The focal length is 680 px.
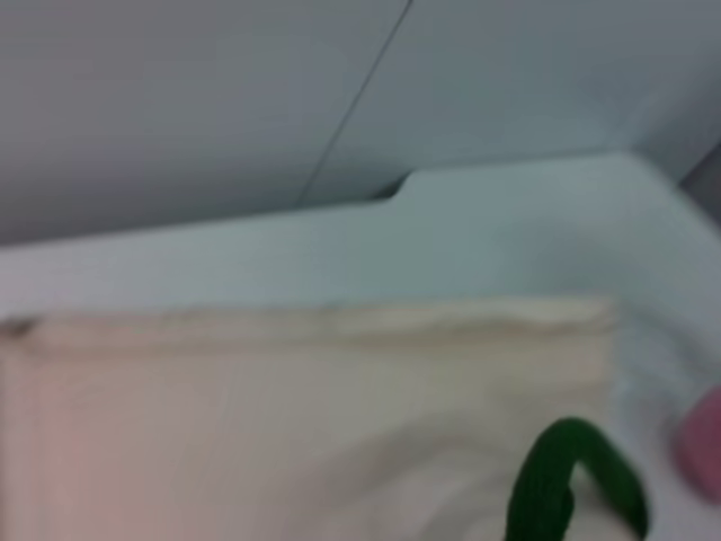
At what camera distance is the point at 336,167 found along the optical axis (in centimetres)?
40.4

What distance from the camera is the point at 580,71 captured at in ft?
1.511
